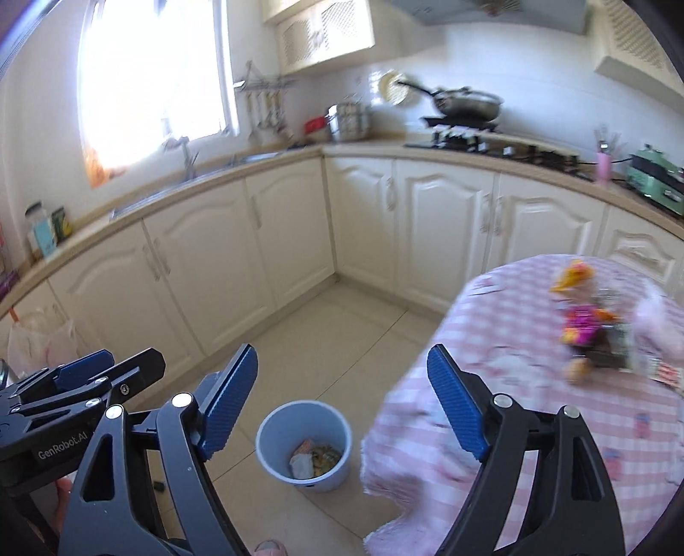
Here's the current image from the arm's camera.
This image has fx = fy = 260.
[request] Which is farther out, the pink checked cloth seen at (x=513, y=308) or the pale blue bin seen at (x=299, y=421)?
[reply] pale blue bin
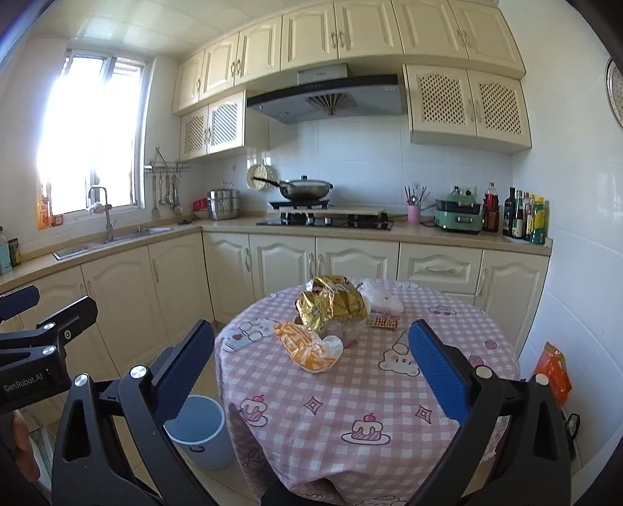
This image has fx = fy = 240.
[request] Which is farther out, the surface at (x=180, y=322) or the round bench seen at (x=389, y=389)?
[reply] surface at (x=180, y=322)
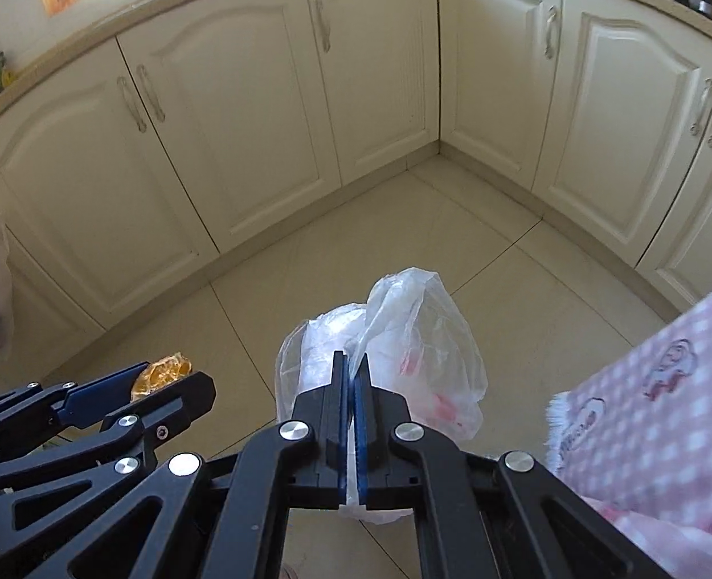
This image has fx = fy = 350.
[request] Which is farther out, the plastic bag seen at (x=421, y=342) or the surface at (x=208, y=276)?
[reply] surface at (x=208, y=276)
